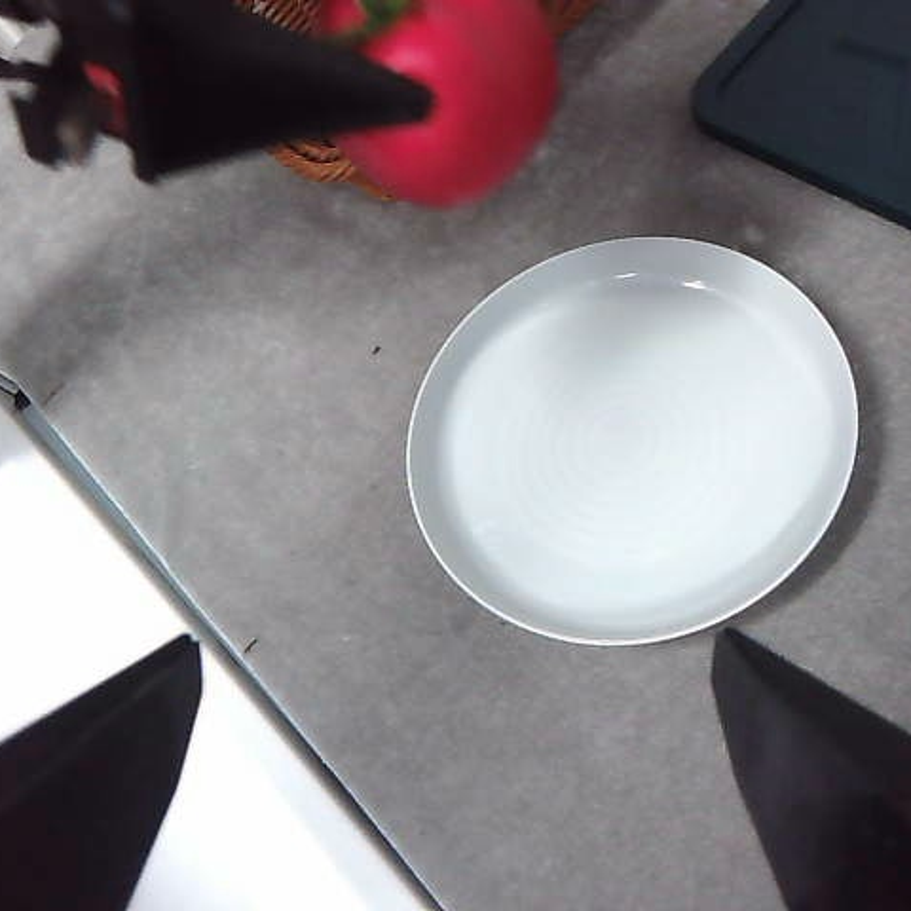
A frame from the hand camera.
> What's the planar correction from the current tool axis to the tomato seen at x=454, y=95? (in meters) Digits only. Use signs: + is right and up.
[-0.001, 0.079]
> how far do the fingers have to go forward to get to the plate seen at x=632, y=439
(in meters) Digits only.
0.240
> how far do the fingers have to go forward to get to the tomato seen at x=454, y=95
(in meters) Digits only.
0.176
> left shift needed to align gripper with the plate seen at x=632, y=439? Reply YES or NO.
NO
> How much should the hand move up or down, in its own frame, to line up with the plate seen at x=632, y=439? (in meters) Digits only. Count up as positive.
-0.055
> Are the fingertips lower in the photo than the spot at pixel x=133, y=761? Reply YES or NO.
NO
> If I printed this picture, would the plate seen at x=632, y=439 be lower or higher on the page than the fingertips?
higher
